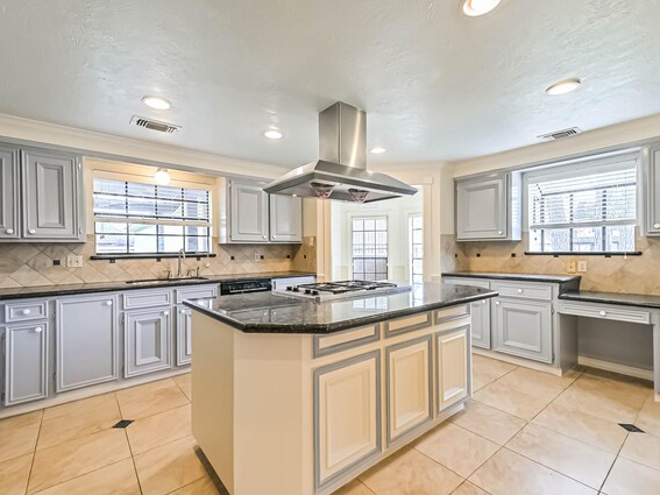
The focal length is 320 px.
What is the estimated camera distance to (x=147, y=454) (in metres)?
1.99

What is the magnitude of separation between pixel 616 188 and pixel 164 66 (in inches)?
165

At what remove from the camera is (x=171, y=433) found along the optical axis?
2.22 m

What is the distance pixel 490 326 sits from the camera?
12.2 ft

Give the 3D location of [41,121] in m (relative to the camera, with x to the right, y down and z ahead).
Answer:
(-2.40, -1.05, 2.65)

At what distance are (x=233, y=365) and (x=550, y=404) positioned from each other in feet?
8.40

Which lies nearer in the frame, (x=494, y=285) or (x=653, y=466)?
(x=653, y=466)

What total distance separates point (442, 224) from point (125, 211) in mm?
3796

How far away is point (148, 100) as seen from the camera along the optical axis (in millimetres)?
2332

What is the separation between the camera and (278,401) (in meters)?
1.52

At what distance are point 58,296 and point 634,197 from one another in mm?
5297

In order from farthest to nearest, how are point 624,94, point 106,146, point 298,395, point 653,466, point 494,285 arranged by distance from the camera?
point 494,285, point 106,146, point 624,94, point 653,466, point 298,395

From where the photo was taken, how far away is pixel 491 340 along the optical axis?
3713 millimetres

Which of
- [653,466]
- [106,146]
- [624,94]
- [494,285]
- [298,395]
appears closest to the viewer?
[298,395]

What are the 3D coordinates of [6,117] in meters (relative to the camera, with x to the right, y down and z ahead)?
(-2.57, -1.03, 2.52)

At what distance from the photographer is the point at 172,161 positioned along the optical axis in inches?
137

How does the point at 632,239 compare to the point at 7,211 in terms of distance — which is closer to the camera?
the point at 7,211

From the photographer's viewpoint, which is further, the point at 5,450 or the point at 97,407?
the point at 97,407

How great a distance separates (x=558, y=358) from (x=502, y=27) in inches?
119

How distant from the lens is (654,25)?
5.39ft

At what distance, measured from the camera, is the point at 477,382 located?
304cm

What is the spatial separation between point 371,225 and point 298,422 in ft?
14.1

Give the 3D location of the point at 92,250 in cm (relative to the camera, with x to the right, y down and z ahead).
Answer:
(-243, 4, 327)
